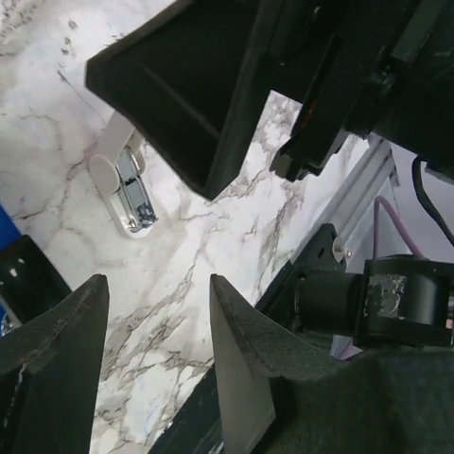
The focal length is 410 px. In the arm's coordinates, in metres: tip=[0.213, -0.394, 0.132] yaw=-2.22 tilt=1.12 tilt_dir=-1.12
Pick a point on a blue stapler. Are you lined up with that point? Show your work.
Blue stapler: at (2, 276)
Where the gripper would land, going straight down: (66, 277)
Offset right in the image ≈ -0.031 m
Offset up in the image ≈ 0.001 m
Image right, in the arm's axes = (cos(yaw), sin(yaw)) = (cos(-2.22), sin(-2.22)) = (-0.605, -0.797)
Image up, in the arm's axes = (-sin(yaw), cos(yaw)) = (0.797, -0.605)
Move = offset right · image right + offset up · image up = -0.031 · (-0.605, -0.797) + 0.001 · (0.797, -0.605) = (0.020, 0.024) m
Goal = tip + move = (0.213, -0.394) + (0.020, 0.024) = (0.233, -0.370) m
Distance to move = √(0.020² + 0.024²) = 0.031 m
Lined up (within 0.02 m)? 0.031 ≥ 0.02, so no
